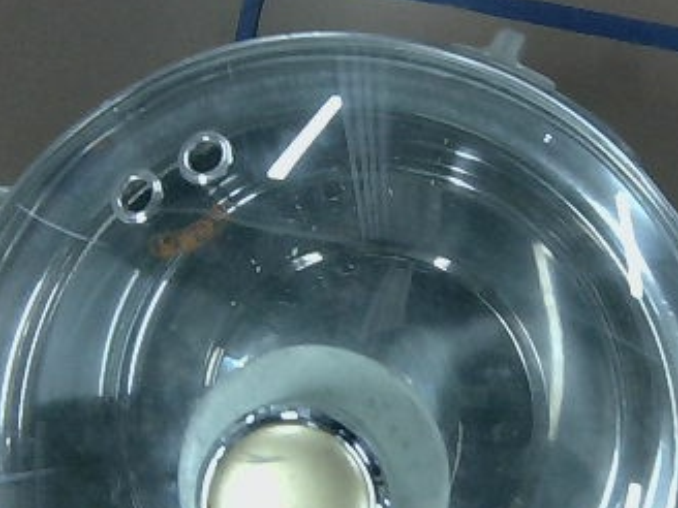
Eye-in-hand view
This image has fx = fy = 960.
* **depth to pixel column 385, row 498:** 8.3 in
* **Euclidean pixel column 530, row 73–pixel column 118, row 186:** 5.0 in
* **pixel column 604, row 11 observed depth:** 15.7 in
